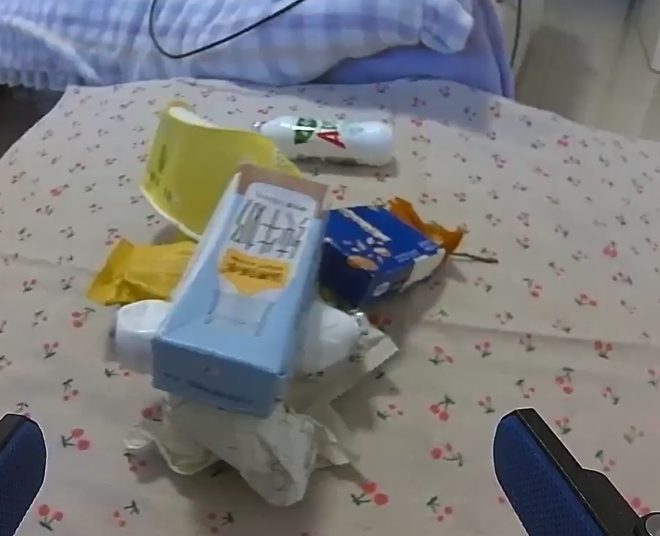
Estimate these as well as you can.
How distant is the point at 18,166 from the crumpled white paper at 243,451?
roughly 40.1 centimeters
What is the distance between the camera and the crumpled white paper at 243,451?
20.9 centimeters or so.
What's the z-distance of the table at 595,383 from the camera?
Roughly 29.9 centimeters from the viewpoint.
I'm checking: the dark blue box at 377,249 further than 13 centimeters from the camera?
yes
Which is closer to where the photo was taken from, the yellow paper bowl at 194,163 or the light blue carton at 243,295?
The light blue carton is in front.
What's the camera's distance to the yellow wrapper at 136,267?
Roughly 31.1 centimeters.
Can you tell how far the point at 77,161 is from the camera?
The camera is 44.3 centimeters from the point at 77,161.
